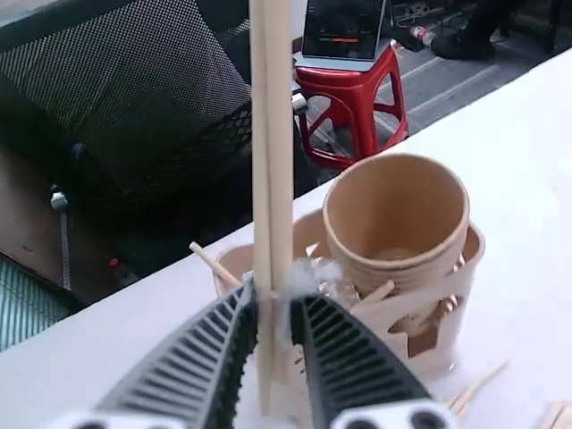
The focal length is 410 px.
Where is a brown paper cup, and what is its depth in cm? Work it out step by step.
Location: (396, 209)
Endpoints: (387, 154), (408, 288)
Span in pixels = sqrt((408 - 387)**2 + (288 - 154)**2) = 136 px
Physical span ~ 7.9 cm
Depth = focal length * physical span / span in pixels = 410 * 7.9 / 136 = 23.8 cm
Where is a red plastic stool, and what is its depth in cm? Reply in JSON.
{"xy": [350, 89], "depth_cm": 111.9}
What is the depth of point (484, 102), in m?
0.446
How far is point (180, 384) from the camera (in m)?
0.089
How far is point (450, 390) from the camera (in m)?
0.296
